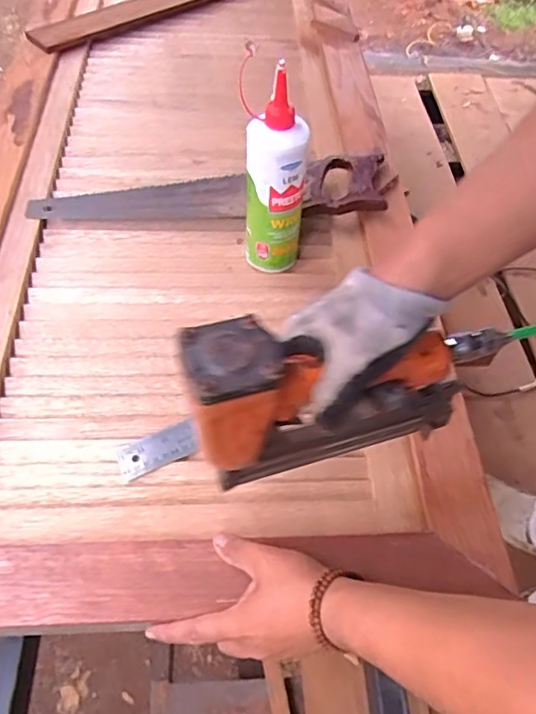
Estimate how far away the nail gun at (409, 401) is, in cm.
42.3
